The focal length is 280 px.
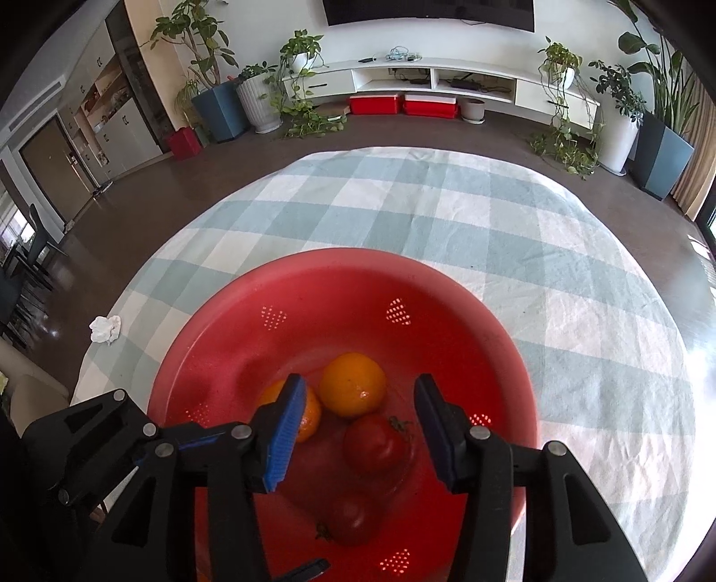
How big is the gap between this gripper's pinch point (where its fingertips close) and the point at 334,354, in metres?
0.043

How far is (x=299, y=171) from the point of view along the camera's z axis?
333 millimetres

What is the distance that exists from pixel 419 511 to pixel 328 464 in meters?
0.057

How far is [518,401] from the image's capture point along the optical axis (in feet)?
0.319

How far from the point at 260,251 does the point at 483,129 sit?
203.1 cm

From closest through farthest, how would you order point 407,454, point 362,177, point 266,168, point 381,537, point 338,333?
1. point 381,537
2. point 407,454
3. point 338,333
4. point 362,177
5. point 266,168

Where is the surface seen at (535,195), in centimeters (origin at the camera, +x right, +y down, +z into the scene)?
(18.9, -12.3, 23.1)

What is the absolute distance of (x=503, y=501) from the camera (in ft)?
0.152

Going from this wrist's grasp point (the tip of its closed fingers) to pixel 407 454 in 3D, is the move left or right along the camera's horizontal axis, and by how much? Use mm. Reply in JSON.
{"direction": "right", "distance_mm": 24}

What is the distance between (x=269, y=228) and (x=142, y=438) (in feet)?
0.799

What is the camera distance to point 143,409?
176 millimetres

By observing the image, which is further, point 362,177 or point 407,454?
point 362,177

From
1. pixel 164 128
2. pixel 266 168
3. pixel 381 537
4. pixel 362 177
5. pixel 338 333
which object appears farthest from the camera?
pixel 164 128

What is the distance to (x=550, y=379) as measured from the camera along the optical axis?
0.458 ft

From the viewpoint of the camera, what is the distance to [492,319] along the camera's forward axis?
0.381 ft

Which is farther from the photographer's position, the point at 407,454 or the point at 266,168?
the point at 266,168

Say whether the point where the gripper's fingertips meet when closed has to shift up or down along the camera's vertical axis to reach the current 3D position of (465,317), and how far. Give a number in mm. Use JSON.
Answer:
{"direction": "up", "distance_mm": 33}

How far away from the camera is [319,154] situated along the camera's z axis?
0.349 m

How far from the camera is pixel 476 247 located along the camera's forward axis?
0.204 meters

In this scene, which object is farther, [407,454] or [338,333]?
[338,333]

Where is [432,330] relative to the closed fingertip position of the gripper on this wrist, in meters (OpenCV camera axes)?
(0.037, -0.026, 0.009)

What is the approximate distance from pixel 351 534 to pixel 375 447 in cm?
4.7

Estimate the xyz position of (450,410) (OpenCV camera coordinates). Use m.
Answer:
(0.031, 0.034, 0.085)

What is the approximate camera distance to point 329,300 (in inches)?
6.31

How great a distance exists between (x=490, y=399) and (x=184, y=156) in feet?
9.858

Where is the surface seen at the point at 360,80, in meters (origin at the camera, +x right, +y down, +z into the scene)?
(0.012, -1.825, 1.611)

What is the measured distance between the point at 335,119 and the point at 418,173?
1.973 metres
